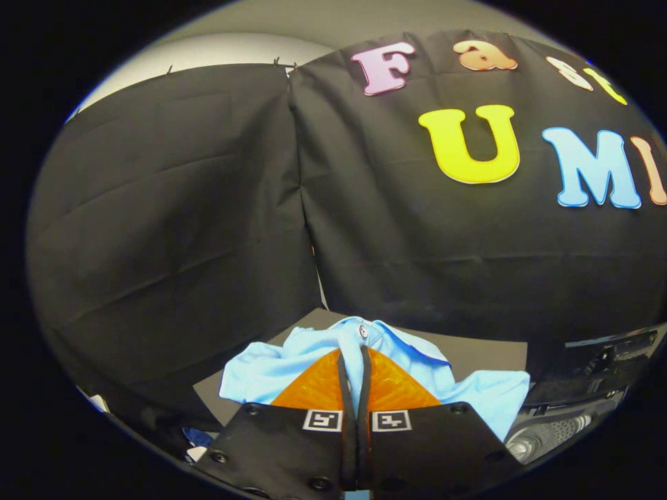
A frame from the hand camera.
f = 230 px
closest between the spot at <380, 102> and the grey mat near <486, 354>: the grey mat near <486, 354>
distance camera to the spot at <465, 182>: 613 mm
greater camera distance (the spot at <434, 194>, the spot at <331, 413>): the spot at <434, 194>
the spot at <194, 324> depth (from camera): 632 mm
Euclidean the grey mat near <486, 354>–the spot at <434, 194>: 609 mm
